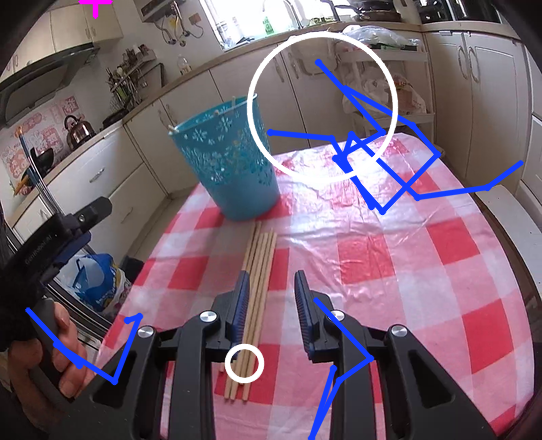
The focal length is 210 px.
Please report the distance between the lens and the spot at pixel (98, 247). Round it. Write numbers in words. eighty-seven centimetres
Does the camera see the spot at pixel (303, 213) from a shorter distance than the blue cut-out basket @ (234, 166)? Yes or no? no
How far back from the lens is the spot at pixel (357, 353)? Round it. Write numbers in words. five centimetres
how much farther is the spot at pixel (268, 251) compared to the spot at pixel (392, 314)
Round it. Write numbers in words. ten centimetres
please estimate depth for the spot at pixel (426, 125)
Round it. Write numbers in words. sixty-six centimetres
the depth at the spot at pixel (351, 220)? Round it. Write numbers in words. twenty-four centimetres
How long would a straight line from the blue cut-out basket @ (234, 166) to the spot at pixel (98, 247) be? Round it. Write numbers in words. one hundred fifteen centimetres
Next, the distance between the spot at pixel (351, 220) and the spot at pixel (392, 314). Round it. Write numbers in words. thirteen centimetres
